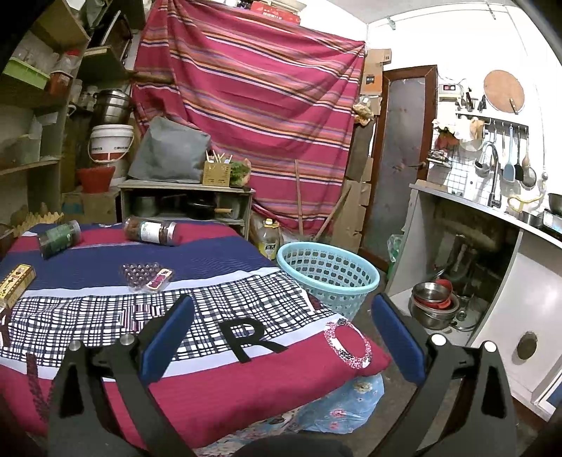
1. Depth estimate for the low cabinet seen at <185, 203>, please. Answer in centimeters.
115.6 cm
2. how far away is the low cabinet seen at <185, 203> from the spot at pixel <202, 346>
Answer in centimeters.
107.5 cm
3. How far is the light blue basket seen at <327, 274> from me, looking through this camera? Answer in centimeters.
62.4 cm
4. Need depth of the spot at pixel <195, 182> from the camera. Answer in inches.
44.3 in
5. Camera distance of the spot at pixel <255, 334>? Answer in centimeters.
27.1 cm
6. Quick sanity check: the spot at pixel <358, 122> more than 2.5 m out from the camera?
nope
